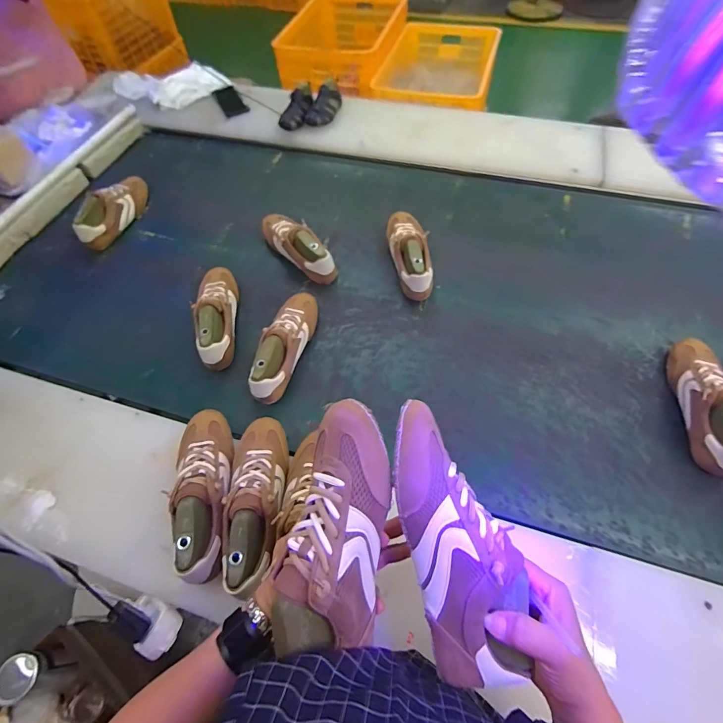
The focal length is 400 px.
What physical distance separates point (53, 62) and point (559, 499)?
6.264 feet

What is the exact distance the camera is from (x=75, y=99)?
123.4 cm

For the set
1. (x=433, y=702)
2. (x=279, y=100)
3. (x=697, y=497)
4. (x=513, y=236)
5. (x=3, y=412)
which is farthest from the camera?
(x=279, y=100)

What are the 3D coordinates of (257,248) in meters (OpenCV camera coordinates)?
(-0.252, -0.275, 0.965)

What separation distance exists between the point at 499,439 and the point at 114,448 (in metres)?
0.660

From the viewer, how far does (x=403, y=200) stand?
1036 mm

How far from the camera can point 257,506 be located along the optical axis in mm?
532

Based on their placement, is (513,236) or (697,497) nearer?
(697,497)

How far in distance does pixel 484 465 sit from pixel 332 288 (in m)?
0.497

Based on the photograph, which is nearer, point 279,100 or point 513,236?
point 513,236

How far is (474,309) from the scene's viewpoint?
0.878 meters

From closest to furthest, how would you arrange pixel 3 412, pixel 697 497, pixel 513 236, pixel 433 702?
pixel 433 702 → pixel 697 497 → pixel 3 412 → pixel 513 236

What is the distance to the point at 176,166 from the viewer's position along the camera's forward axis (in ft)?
3.853

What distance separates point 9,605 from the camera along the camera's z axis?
4.200 ft

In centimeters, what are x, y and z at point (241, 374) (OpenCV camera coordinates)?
(-24.0, 2.5, 79.4)

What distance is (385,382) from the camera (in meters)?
0.763

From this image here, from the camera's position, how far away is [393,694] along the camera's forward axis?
28.9cm

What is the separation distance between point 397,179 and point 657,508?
940 mm

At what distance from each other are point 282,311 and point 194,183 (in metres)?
0.588

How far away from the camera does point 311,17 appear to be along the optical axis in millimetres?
1612

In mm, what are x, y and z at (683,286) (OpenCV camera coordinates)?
(675, -157, 832)

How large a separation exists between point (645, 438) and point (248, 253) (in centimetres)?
91.1

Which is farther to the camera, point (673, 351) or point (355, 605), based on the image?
point (673, 351)
